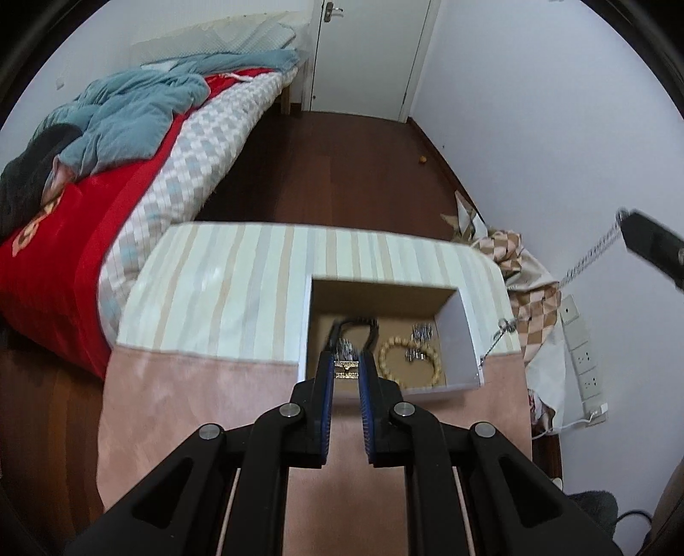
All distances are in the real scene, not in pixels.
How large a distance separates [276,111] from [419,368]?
7.629 feet

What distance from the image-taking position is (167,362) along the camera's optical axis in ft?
0.848

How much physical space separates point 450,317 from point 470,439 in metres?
0.257

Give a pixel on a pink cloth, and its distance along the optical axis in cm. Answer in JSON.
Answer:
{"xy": [193, 402], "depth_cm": 24.1}

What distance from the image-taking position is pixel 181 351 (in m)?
0.270

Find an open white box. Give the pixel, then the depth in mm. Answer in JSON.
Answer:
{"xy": [460, 334], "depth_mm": 282}

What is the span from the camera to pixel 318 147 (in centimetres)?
148.0

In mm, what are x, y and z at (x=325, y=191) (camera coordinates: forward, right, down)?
(1218, -88, -485)

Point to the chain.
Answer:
[590, 257]

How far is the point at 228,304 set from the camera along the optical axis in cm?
31.6

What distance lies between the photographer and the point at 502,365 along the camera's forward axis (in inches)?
12.65

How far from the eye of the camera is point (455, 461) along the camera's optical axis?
65mm

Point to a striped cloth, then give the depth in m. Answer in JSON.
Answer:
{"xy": [240, 278], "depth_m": 0.341}

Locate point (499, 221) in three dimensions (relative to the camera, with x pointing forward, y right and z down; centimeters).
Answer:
(103.9, 72.5, -32.3)

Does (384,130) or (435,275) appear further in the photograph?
(384,130)

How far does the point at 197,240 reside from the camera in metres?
0.368

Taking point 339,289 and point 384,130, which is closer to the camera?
point 339,289

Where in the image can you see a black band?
[355,321]

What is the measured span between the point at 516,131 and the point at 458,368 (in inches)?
45.33

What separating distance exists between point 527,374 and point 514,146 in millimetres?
943

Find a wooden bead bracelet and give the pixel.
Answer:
[411,355]

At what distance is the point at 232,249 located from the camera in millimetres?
367

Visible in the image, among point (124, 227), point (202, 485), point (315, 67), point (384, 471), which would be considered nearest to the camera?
point (202, 485)
